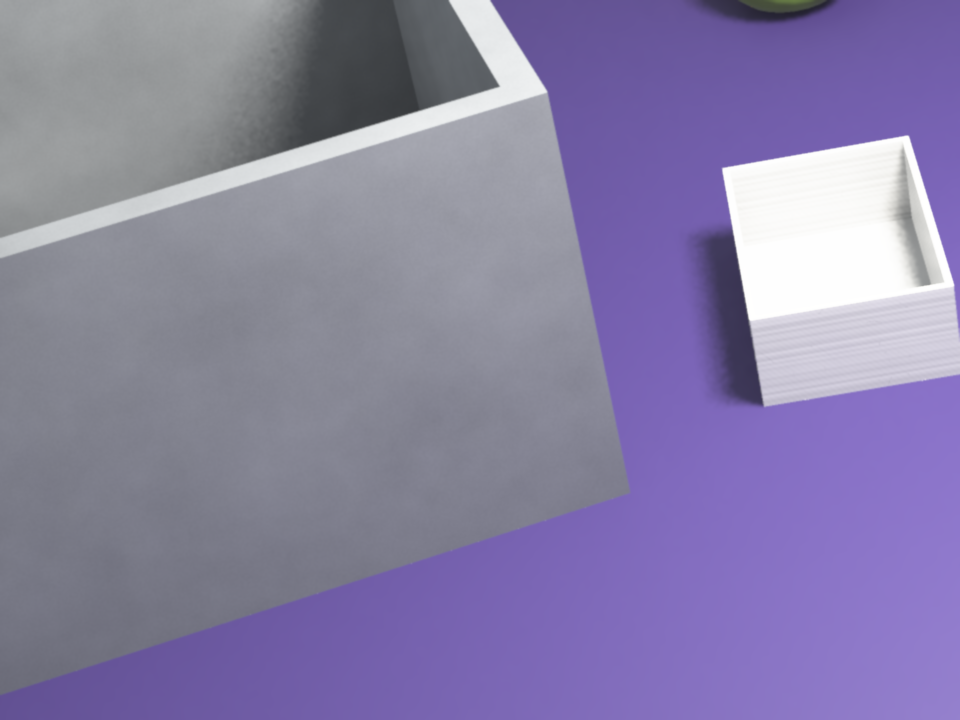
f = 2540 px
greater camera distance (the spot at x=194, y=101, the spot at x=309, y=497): spot at x=194, y=101
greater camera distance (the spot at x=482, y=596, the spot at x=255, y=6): spot at x=255, y=6
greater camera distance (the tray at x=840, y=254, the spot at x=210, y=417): tray at x=840, y=254
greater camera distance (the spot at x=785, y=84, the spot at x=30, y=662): spot at x=785, y=84
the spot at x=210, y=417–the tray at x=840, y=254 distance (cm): 29
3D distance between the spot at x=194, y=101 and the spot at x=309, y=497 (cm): 25
